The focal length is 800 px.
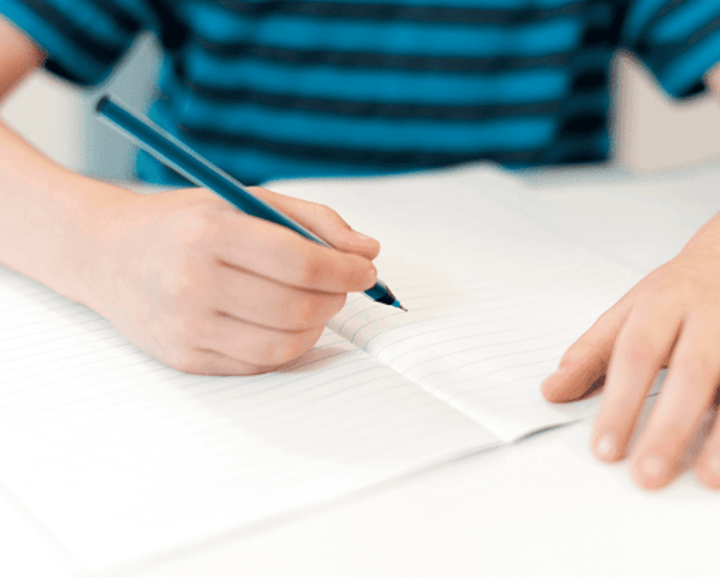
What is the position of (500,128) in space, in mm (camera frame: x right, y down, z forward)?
(139, -159, 793)

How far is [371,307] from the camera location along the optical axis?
0.43 m

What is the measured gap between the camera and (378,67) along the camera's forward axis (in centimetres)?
76

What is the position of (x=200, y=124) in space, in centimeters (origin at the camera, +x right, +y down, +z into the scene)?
(-15, -16, 77)

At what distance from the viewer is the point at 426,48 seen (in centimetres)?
76

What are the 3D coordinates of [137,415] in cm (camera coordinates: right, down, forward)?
(-9, 5, 34)

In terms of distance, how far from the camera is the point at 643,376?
339 mm

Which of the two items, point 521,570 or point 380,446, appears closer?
point 521,570

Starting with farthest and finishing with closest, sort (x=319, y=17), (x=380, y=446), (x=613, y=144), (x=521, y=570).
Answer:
(x=613, y=144) → (x=319, y=17) → (x=380, y=446) → (x=521, y=570)

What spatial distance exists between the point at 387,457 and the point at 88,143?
0.82 metres

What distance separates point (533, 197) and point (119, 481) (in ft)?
1.36

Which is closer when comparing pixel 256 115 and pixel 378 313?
pixel 378 313

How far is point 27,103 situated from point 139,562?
0.92 metres

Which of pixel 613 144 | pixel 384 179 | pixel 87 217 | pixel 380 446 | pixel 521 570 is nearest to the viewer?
pixel 521 570

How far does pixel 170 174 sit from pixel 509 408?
0.52m

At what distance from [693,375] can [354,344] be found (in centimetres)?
16

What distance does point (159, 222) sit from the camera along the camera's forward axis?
0.38 meters

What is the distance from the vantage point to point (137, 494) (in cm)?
29

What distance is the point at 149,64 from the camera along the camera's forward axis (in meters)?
0.92

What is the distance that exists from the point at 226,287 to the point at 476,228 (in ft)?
0.78

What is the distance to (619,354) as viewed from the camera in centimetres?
35

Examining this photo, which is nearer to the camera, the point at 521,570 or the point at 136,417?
the point at 521,570

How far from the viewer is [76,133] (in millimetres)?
1052
